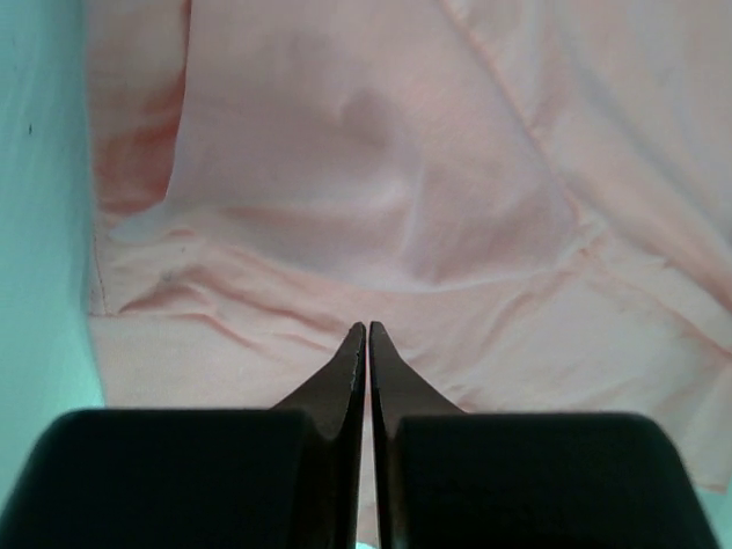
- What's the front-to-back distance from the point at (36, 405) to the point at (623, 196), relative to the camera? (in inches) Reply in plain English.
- Relative to the point at (36, 405), the point at (623, 196) is further back by 2.7 inches.
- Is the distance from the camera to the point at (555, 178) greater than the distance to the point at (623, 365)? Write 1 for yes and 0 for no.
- 0
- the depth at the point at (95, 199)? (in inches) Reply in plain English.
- By my estimate, the point at (95, 199) is 6.0 inches from the camera.
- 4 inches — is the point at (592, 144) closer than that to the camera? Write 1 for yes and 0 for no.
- 0
